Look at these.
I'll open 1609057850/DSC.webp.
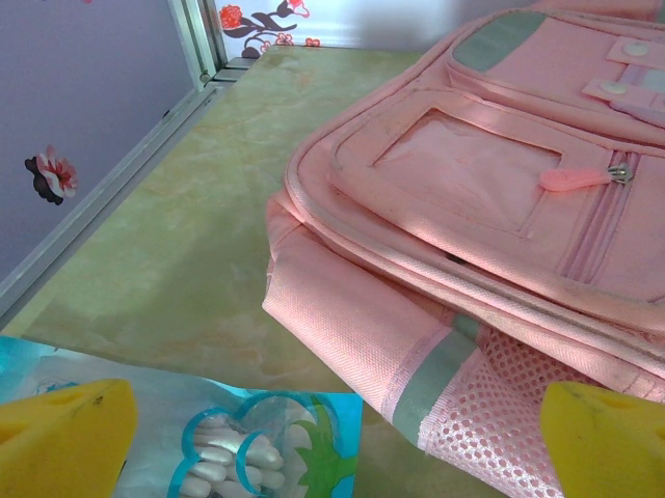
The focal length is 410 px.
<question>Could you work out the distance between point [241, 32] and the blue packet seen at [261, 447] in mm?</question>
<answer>438 mm</answer>
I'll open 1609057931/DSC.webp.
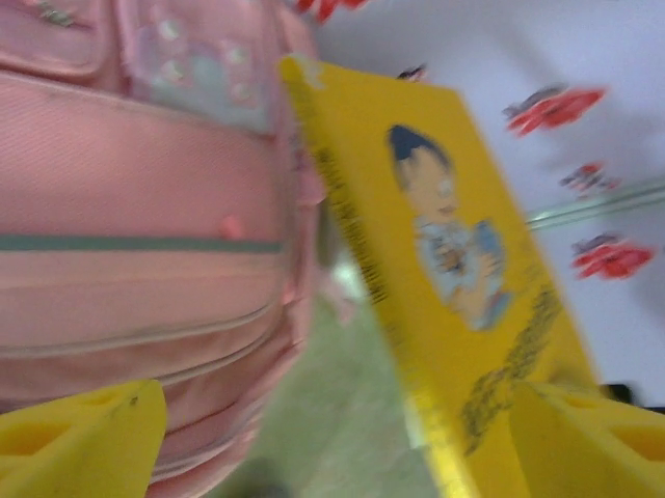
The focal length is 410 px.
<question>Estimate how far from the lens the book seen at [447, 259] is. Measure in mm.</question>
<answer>175 mm</answer>
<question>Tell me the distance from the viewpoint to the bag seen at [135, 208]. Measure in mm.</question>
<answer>244 mm</answer>
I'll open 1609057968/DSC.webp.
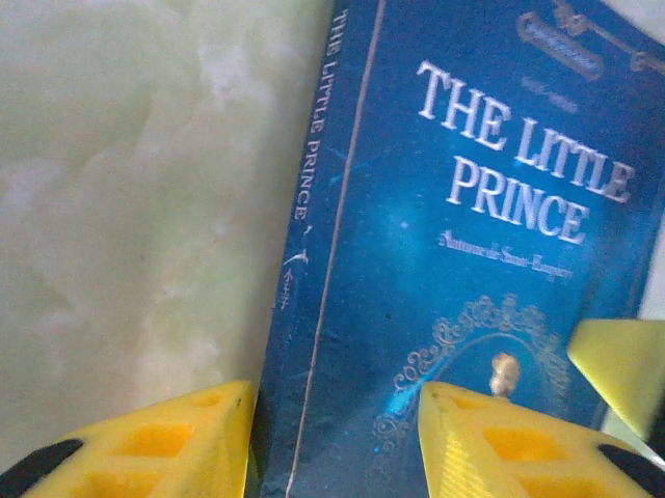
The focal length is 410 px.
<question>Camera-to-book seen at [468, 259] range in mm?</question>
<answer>114 mm</answer>
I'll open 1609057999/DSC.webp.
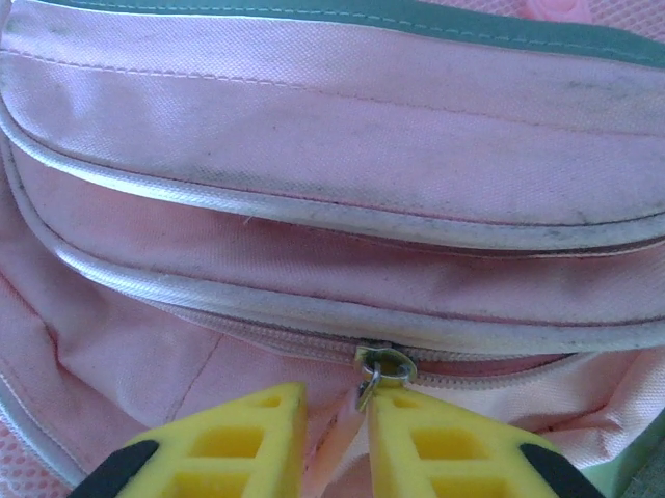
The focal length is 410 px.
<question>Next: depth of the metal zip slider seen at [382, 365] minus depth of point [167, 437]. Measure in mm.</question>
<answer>23 mm</answer>
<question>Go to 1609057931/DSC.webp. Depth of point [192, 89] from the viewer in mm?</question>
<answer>299 mm</answer>
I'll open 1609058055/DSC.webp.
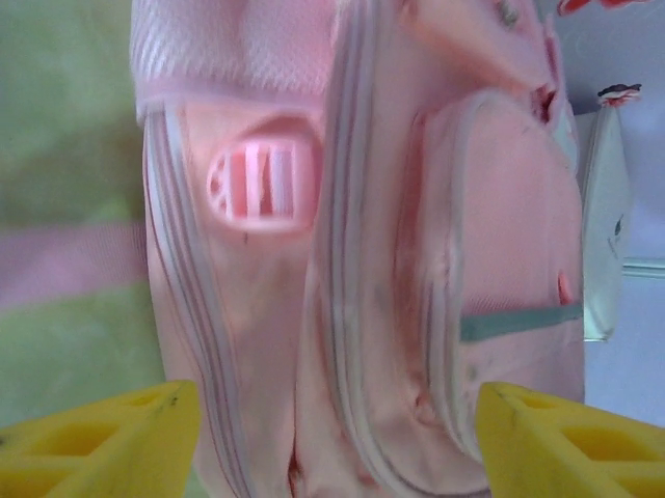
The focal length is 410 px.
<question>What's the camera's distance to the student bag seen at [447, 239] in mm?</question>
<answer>134 mm</answer>
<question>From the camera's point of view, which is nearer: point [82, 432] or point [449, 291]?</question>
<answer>point [82, 432]</answer>
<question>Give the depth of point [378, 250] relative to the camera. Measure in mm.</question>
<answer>137 mm</answer>
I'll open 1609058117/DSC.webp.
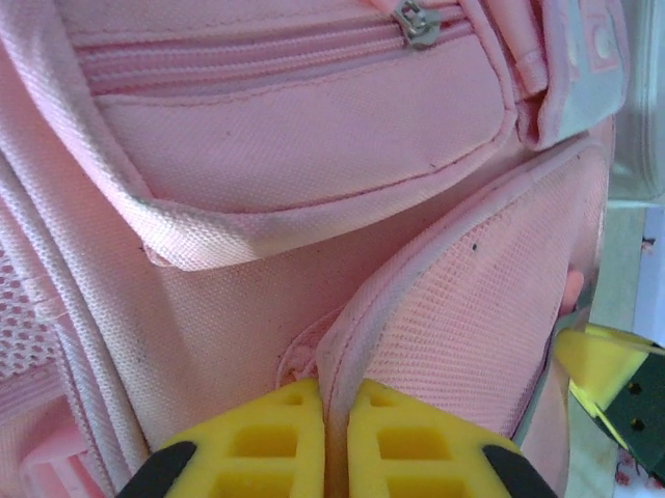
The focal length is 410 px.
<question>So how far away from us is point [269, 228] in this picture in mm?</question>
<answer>81 mm</answer>
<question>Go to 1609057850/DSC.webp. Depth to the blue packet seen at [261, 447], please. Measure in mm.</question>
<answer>143 mm</answer>
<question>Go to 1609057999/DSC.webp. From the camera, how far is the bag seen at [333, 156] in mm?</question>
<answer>84 mm</answer>
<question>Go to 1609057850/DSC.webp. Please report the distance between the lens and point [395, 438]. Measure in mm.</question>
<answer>157 mm</answer>
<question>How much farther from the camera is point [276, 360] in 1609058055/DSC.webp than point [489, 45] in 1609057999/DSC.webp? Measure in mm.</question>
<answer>57 mm</answer>
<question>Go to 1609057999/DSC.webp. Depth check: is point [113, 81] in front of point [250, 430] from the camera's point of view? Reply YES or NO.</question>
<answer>NO</answer>
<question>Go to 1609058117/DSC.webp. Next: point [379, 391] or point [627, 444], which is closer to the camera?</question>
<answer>point [379, 391]</answer>
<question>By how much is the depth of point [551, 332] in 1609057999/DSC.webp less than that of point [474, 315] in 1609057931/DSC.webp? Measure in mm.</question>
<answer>91 mm</answer>
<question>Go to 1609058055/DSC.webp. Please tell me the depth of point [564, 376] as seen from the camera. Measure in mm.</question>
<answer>242 mm</answer>
